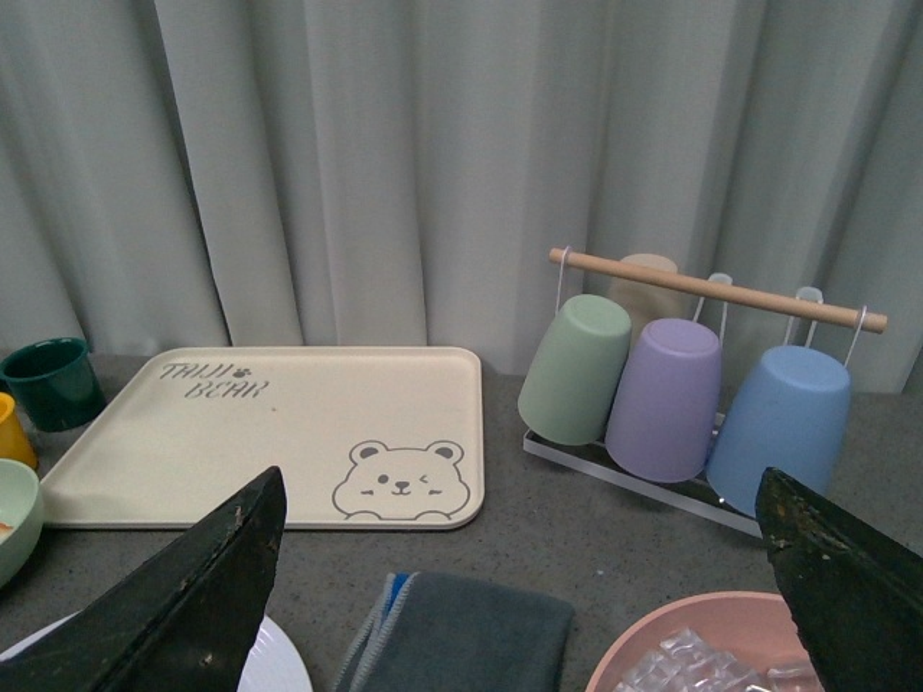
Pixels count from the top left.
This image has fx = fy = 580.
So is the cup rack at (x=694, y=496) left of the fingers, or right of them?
Right.

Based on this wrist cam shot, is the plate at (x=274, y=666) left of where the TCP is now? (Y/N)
Y.

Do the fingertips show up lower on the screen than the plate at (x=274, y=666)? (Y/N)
N.

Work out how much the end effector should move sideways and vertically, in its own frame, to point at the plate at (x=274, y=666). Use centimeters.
Left: 11.9 cm and down: 25.9 cm.

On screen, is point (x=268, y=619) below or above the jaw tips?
Below.

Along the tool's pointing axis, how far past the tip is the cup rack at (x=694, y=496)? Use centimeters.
27.4 cm.

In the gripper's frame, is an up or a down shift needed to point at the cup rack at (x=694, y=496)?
Down.

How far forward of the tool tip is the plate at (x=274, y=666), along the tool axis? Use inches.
4.8 in.

